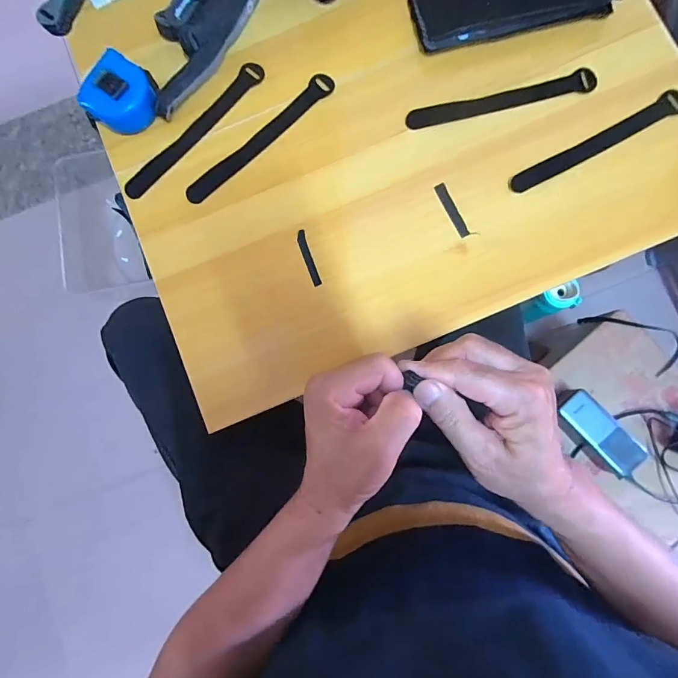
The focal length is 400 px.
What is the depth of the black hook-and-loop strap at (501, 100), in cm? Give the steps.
Endpoints: (405, 119), (596, 77)
Physical size ≈ 20.7 cm
Apparent size = √((596 − 405)² + (119 − 77)²) = 196 px
Depth = focal length × physical size ÷ apparent size = 400 × 20.7 ÷ 196 = 42.2 cm
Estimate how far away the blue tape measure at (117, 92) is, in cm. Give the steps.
Endpoints: (86, 74), (154, 120)
Physical size ≈ 8.7 cm
Apparent size = √((154 − 86)² + (120 − 74)²) = 82 px
Depth = focal length × physical size ÷ apparent size = 400 × 8.7 ÷ 82 = 42.4 cm
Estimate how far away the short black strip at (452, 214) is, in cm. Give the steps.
Endpoints: (437, 184), (466, 237)
Physical size ≈ 6.1 cm
Apparent size = √((466 − 437)² + (237 − 184)²) = 60 px
Depth = focal length × physical size ÷ apparent size = 400 × 6.1 ÷ 60 = 40.7 cm
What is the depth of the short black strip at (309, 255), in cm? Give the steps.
Endpoints: (298, 230), (317, 287)
Physical size ≈ 6.2 cm
Apparent size = √((317 − 298)² + (287 − 230)²) = 60 px
Depth = focal length × physical size ÷ apparent size = 400 × 6.2 ÷ 60 = 41.3 cm
